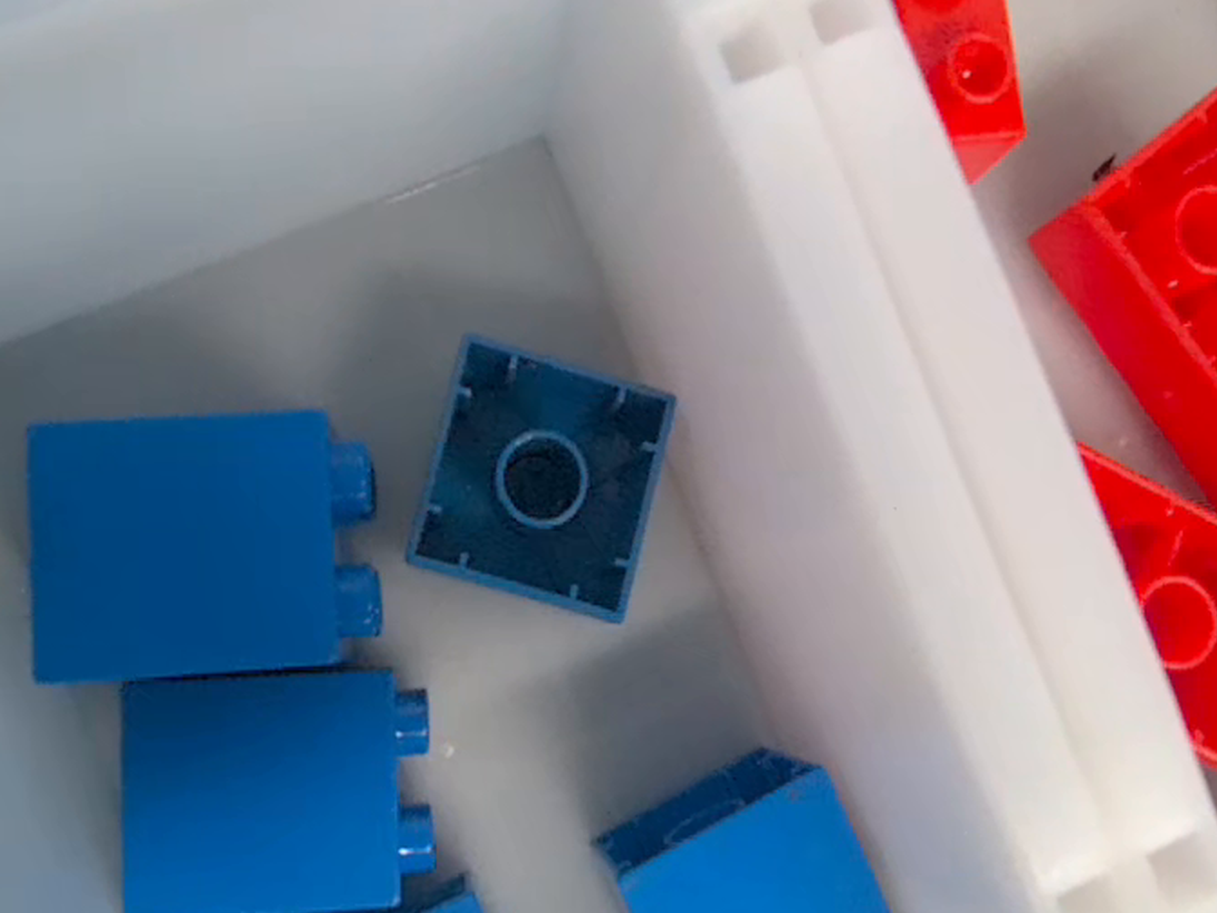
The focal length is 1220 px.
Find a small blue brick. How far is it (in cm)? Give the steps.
Position in the image: (187, 515)
Edges: (29, 555), (335, 539)
Size in the image = sqrt((335 - 29)^2 + (555 - 539)^2) = 306 px
Real size ≈ 4.0 cm
Depth = focal length * real size / size in the image = 1220 * 4.0 / 306 = 15.9 cm
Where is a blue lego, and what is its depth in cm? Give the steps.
Position in the image: (549, 455)
Edges: (437, 450), (648, 508)
Size in the image = sqrt((648 - 437)^2 + (508 - 450)^2) = 219 px
Real size ≈ 3.3 cm
Depth = focal length * real size / size in the image = 1220 * 3.3 / 219 = 18.4 cm
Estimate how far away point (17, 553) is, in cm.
18.7
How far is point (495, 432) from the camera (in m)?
0.184
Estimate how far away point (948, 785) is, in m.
0.130
